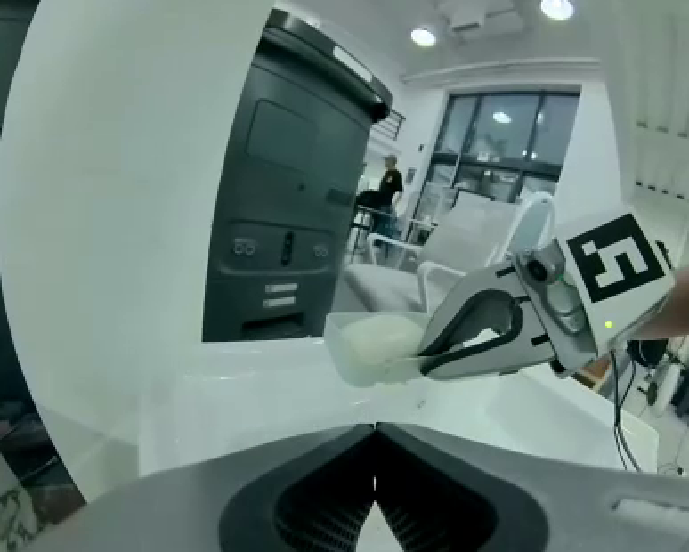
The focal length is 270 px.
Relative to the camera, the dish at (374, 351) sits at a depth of 8 in.
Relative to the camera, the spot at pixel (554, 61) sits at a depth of 129 in.
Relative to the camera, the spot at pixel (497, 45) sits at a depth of 158 in.
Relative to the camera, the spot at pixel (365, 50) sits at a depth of 201 in.
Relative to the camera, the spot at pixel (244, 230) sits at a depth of 23 in.
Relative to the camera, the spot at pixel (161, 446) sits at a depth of 7 in.
